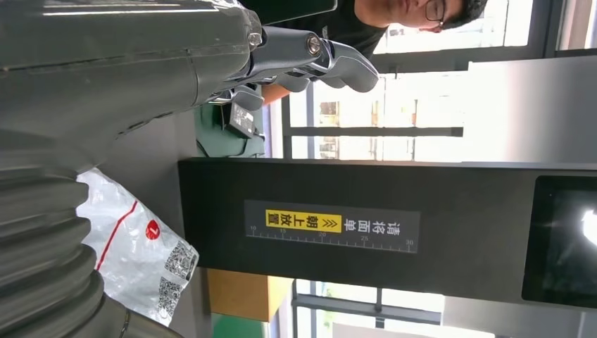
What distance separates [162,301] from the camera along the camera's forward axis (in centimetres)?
30.1

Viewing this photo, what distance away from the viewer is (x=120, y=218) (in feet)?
0.866
